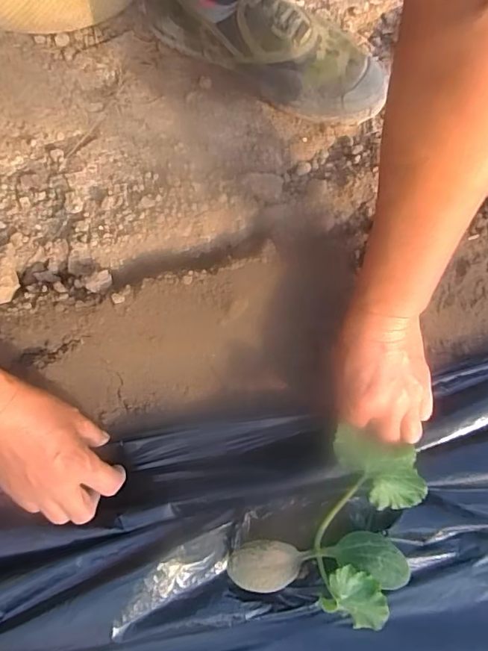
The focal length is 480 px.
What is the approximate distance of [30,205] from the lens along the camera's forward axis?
452 millimetres

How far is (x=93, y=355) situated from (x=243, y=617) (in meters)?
0.253

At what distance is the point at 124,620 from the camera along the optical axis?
0.372 m

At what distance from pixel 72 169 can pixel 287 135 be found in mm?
207

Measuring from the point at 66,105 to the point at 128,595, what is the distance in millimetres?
451

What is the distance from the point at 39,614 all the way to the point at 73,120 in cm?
43.8

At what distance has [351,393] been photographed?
15.18 inches

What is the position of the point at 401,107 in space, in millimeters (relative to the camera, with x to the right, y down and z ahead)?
(94, -131, 288)

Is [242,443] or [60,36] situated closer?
[242,443]

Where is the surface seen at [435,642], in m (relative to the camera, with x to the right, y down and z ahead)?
(0.151, 0.249, 0.379)

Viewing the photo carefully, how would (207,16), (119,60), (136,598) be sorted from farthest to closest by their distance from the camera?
1. (119,60)
2. (207,16)
3. (136,598)

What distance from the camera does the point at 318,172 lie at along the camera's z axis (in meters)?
0.460

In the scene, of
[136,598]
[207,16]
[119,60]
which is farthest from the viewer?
[119,60]

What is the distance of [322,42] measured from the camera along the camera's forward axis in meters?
0.434

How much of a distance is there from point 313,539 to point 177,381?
7.30 inches

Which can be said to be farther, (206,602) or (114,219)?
(114,219)

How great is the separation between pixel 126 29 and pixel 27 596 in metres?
0.555

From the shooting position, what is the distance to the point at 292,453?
0.445 meters

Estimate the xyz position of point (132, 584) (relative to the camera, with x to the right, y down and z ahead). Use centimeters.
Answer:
(-8.7, 20.1, 37.6)

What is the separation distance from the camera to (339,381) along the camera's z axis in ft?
1.312

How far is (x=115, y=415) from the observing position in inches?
18.27

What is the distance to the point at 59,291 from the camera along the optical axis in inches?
16.73
